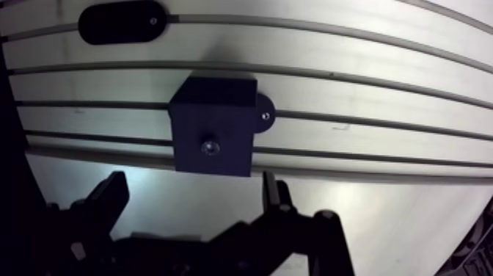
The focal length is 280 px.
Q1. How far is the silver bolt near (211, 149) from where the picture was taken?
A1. 252 mm

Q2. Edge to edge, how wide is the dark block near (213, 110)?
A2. 74 mm

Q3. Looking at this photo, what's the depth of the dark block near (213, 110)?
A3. 237 mm

